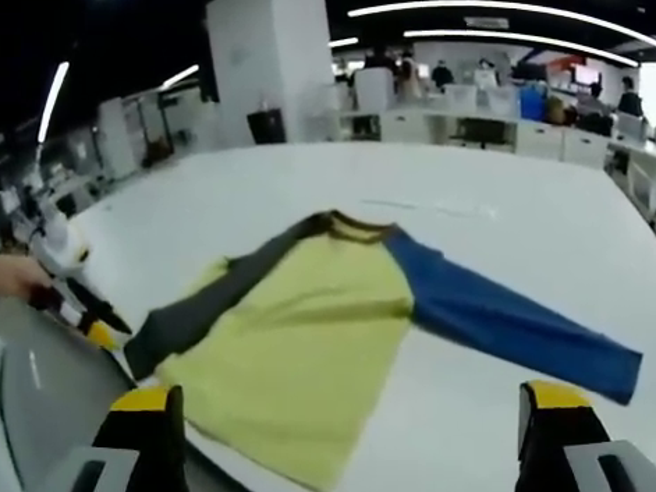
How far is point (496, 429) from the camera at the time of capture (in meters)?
0.195

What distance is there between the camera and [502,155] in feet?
3.004

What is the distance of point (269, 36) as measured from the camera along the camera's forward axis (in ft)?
8.153

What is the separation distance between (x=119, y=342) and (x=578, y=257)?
774 mm

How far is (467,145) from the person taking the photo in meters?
3.015

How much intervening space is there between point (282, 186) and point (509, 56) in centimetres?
775.2

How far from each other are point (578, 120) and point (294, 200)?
7.901ft

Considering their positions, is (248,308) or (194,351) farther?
(248,308)

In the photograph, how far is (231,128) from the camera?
332.0 centimetres

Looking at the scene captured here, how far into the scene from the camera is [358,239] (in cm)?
50.3

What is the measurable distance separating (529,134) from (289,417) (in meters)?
2.436

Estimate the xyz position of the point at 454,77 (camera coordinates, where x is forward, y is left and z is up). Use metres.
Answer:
(6.172, -3.136, 4.375)

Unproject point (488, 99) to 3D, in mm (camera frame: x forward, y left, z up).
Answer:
(1971, -1295, 1237)

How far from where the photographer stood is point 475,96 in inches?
77.09

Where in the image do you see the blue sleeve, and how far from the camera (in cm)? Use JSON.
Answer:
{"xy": [509, 321], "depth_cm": 29.4}

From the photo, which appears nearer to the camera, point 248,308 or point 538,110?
point 248,308

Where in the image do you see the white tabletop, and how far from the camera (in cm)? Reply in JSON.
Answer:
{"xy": [495, 223], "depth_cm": 50.5}

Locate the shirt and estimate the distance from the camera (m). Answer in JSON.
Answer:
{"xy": [314, 328], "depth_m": 0.350}

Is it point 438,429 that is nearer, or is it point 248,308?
point 438,429

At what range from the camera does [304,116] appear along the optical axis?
9.982ft
